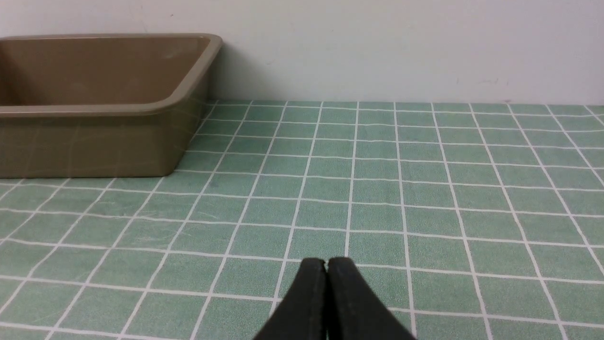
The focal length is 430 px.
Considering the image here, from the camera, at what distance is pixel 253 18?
0.552m

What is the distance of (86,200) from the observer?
42.5 centimetres

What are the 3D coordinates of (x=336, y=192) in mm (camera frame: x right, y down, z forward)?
(34, 22, 424)

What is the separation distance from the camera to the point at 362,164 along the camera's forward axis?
46.5 centimetres

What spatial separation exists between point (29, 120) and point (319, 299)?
1.304 feet

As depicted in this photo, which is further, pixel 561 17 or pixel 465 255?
pixel 561 17

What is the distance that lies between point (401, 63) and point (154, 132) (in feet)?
1.070

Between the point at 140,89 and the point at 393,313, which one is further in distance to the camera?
the point at 140,89

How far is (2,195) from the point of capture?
1.433ft

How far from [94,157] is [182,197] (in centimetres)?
9.6

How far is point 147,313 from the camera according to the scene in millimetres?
309

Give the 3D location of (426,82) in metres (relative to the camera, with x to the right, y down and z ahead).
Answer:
(0.166, -0.116, 0.576)

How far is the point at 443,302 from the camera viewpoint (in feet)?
1.013

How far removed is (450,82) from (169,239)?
1.340ft

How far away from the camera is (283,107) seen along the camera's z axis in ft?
1.938

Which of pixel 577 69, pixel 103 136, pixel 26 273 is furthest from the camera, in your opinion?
pixel 577 69

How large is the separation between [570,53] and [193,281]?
516 millimetres

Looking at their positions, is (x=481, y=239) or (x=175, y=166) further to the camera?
(x=175, y=166)

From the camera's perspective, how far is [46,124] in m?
0.398

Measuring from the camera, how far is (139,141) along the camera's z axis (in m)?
0.414

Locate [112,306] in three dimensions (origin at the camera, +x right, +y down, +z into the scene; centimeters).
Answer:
(-13.6, 9.9, 31.6)

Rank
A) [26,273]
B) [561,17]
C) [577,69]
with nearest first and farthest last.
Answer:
[26,273]
[561,17]
[577,69]

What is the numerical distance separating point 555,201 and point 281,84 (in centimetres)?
36.2
